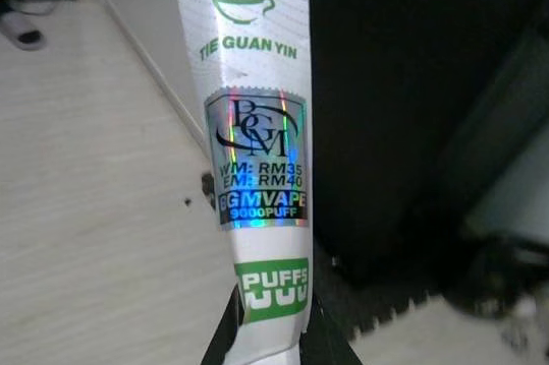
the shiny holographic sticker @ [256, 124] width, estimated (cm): 1.6
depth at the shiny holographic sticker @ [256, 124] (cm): 6.8
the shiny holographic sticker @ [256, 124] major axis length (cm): 2.3
